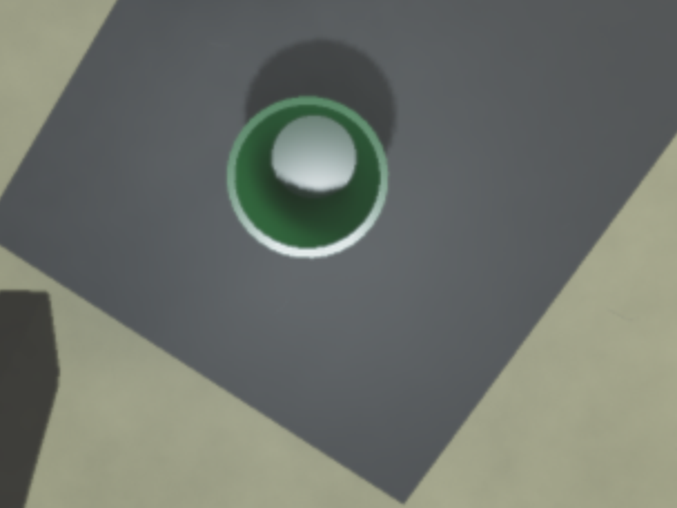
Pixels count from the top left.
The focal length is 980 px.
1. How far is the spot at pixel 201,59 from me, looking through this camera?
46.8 centimeters.
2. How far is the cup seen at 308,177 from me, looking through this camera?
47.5 centimeters.
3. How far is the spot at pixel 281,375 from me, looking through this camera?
50.0 centimeters.
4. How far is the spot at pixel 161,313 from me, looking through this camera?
49.4 centimeters.
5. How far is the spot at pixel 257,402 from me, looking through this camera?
50.4 centimeters.
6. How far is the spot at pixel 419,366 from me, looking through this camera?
49.8 centimeters.
